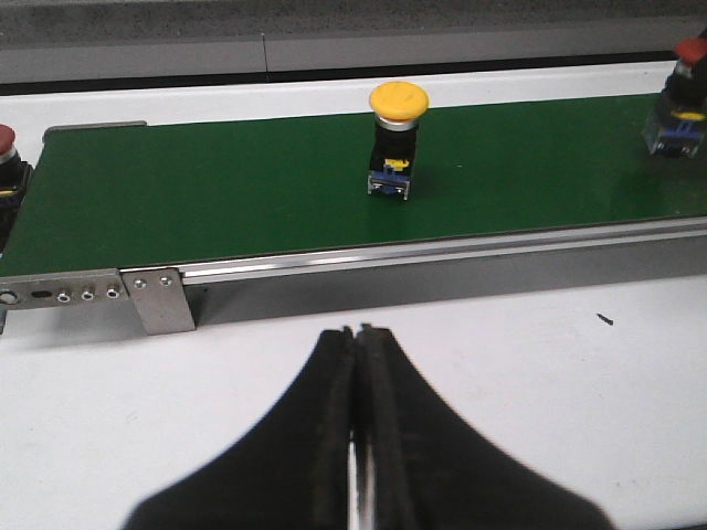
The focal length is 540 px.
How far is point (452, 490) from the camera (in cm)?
6.3
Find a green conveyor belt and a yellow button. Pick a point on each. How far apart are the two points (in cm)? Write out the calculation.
Green conveyor belt: pixel (197, 192), depth ≈ 38.3 cm
Yellow button: pixel (396, 99), depth ≈ 32.7 cm
Offset in the image plane ≈ 14.5 cm
Depth offset = 38.3 - 32.7 = 5.6 cm
Straight-line distance = √(offset in the image plane² + depth offset²) = √(14.5² + 5.6²) = 15.5 cm
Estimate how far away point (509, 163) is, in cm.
40.9
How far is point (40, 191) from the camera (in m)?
0.379
